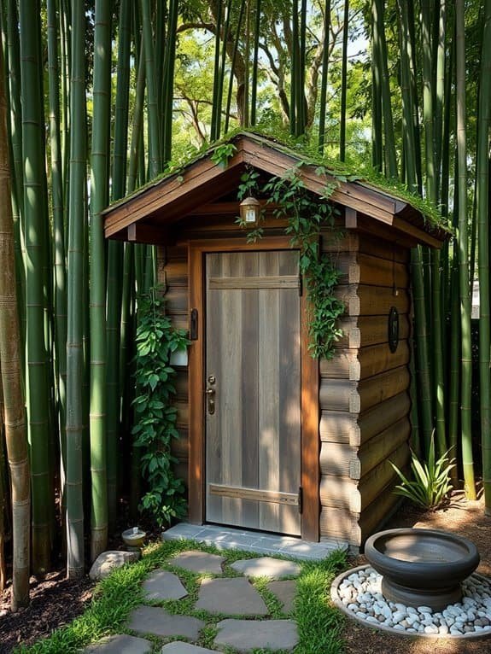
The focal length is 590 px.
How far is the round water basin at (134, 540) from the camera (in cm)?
356.1
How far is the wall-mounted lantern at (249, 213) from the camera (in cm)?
336.9
